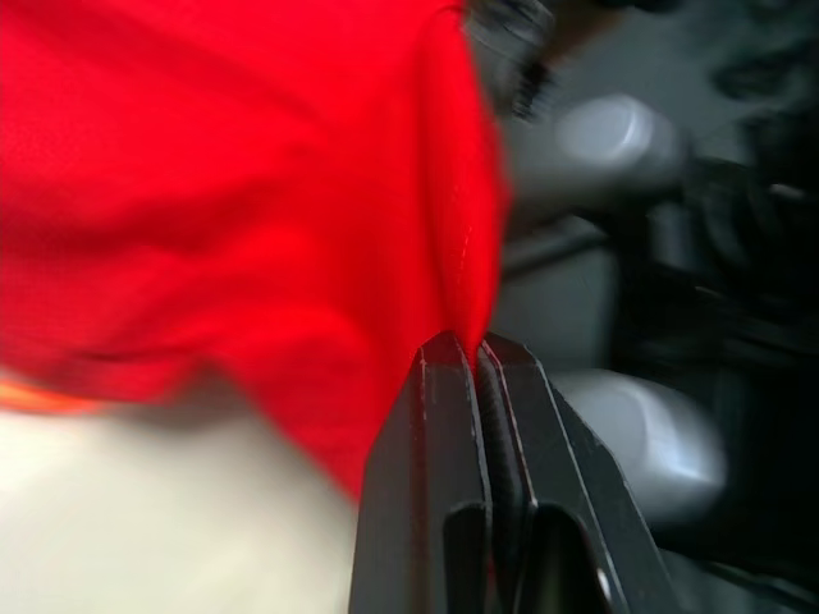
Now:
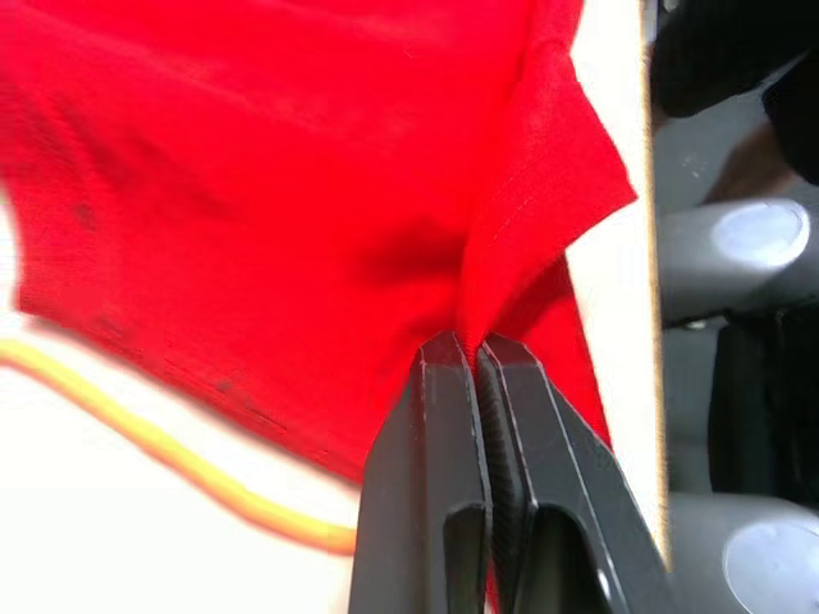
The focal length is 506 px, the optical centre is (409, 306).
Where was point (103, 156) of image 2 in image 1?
out of view
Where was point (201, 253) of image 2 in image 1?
out of view
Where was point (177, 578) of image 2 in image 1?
out of view
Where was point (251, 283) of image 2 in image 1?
out of view
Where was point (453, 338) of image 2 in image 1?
on the gripper
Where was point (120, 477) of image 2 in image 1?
out of view
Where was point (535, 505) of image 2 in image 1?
on the gripper
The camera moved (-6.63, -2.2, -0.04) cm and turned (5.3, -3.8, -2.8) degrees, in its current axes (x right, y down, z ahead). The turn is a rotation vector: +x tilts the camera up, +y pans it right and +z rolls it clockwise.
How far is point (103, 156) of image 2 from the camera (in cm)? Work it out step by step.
In image 1: out of view, so can't triangulate
Depth by eye ~ 12.7 cm
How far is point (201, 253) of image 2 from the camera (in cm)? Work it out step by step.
In image 1: out of view, so can't triangulate
Depth by eye ~ 12.0 cm
